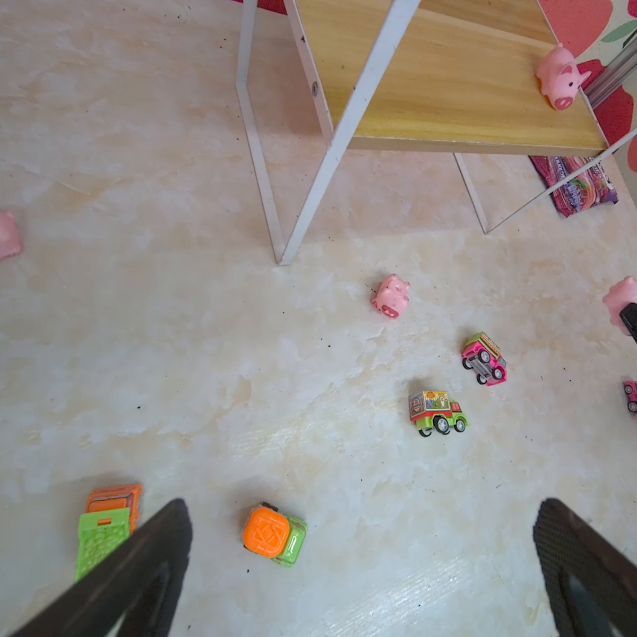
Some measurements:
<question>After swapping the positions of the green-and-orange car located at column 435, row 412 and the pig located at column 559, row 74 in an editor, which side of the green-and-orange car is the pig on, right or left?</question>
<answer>left</answer>
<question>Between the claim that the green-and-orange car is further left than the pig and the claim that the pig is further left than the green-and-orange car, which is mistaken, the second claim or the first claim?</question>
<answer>the second claim</answer>
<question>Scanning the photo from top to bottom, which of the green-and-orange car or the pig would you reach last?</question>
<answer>the green-and-orange car</answer>
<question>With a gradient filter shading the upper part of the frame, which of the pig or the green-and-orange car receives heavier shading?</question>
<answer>the pig</answer>
